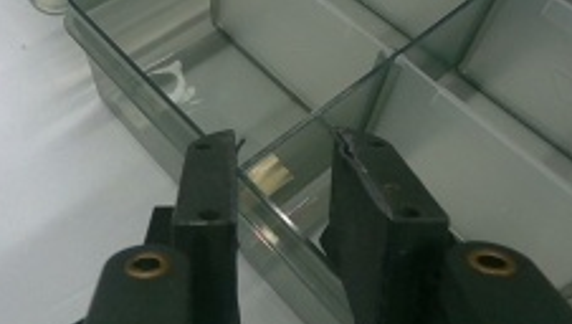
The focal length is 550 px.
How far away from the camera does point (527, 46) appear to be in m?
0.16

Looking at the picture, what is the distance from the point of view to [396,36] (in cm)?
18.9

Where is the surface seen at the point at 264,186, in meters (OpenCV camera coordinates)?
(-0.005, 0.005, 0.111)

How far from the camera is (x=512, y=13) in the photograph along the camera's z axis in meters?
0.15

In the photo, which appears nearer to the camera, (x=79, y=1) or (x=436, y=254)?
(x=436, y=254)

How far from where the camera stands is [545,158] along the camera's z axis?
0.556 ft

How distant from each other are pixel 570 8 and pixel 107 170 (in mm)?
129

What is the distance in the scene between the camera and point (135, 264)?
0.07 metres

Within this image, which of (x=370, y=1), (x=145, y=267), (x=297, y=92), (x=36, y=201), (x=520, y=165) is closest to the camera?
(x=145, y=267)

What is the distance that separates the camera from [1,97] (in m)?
0.16

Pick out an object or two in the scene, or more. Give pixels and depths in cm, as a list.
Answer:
- box (489,64): 17.1 cm

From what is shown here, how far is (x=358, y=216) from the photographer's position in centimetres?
8.5

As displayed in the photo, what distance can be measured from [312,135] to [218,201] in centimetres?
3.9

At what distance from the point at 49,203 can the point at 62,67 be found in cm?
4.8

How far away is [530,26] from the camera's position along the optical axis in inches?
6.05

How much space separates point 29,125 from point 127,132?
29mm

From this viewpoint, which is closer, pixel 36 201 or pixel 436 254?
pixel 436 254

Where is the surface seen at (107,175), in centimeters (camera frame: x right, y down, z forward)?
(-5.0, 0.4, 15.0)
